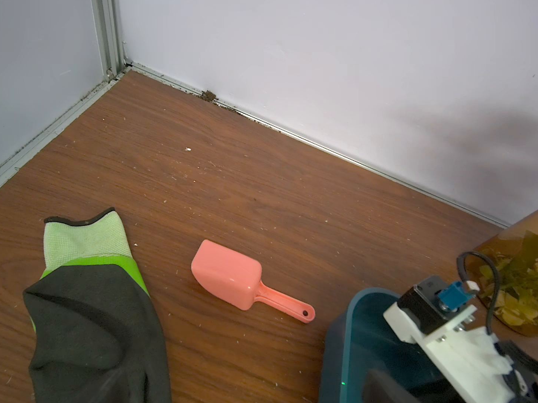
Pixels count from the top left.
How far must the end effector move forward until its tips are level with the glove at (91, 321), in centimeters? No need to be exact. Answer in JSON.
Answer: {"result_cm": 11}
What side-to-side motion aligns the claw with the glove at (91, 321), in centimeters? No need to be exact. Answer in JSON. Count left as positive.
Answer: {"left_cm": 13}
